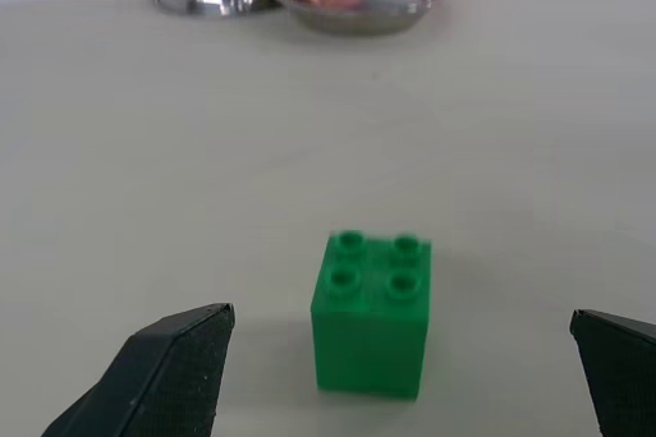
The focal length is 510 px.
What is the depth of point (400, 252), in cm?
15.2
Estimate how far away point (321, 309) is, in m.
0.140
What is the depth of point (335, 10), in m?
0.400
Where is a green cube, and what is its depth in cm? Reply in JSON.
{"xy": [371, 298], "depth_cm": 14.2}
